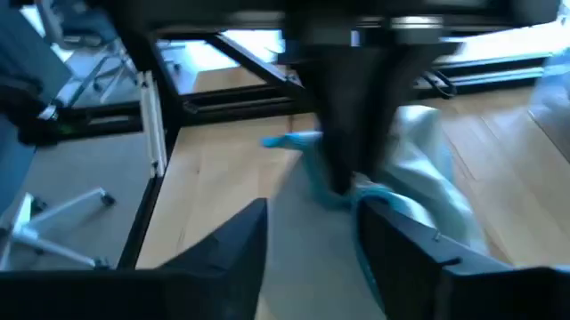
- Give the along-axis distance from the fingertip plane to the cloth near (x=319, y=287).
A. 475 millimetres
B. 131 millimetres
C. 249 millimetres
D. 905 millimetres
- B
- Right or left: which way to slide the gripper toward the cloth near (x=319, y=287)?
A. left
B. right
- B
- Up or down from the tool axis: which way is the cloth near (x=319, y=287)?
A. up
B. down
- B
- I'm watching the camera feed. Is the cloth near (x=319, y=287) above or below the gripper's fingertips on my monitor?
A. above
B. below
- B
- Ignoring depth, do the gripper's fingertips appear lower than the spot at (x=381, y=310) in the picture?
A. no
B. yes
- A
